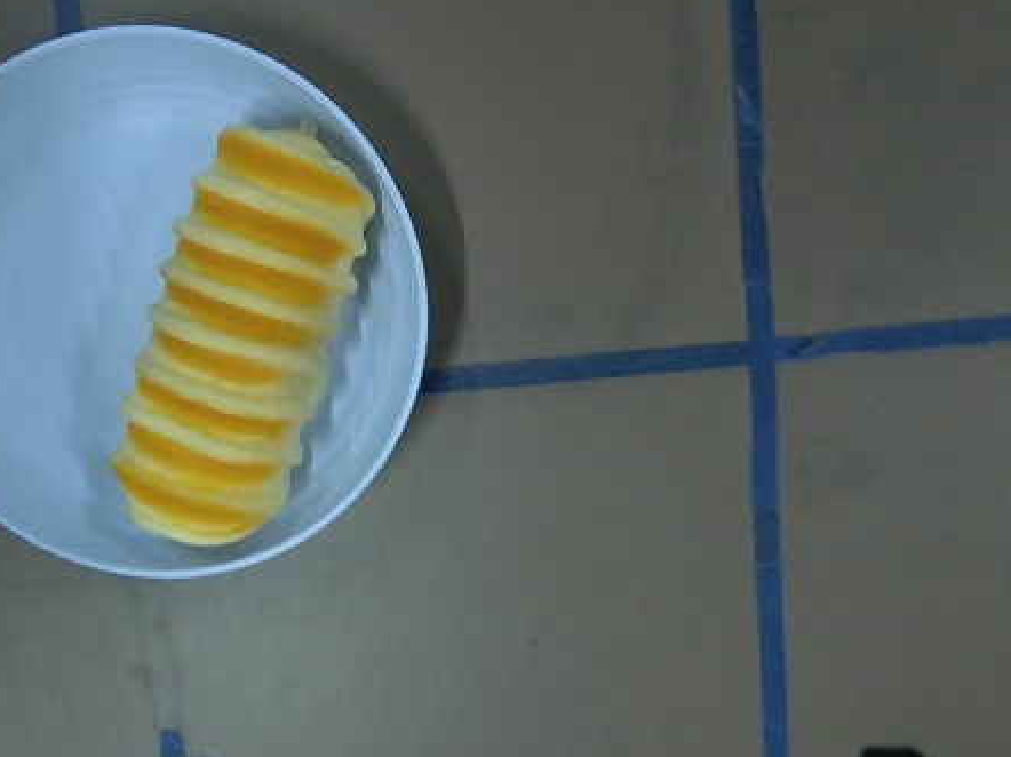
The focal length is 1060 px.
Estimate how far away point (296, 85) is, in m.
0.37
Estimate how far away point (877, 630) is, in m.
0.42
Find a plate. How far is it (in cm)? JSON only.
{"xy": [42, 195], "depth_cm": 40.0}
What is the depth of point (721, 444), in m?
0.41
